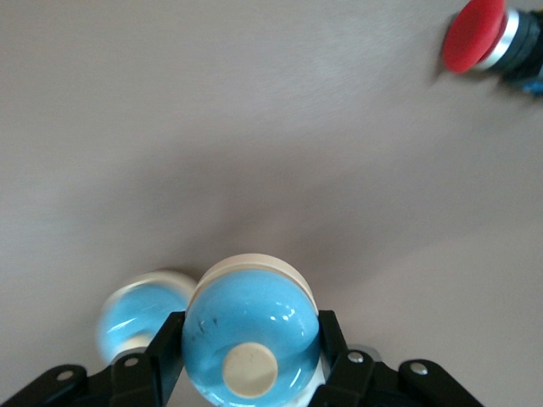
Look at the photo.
Input: If I'm looking through this camera, how far away is pixel column 383, row 235? Roughly is fine. Use a full sentence.
Output: The distance from the camera to pixel column 383, row 235 is 21 centimetres.
Input: How far off is the blue bell at column 254, row 314 from whoever took this picture? Roughly is fine. Use a full sentence.
Output: The distance from the camera to the blue bell at column 254, row 314 is 12 centimetres.
Input: Which one is deeper in the image, the red push button at column 475, row 35 or pixel column 36, row 64? Use a full sentence.
Output: Of pixel column 36, row 64 and the red push button at column 475, row 35, the more remote from the camera is pixel column 36, row 64.
Input: What's the camera depth reading for pixel column 24, row 138? Roughly is fine. Use a full sentence.
Output: From the viewpoint of this photo, pixel column 24, row 138 is 20 centimetres away.
Input: What is the depth value of pixel column 411, row 56? Roughly is fine. Use a full sentence.
Output: From the lens, pixel column 411, row 56 is about 19 centimetres away.
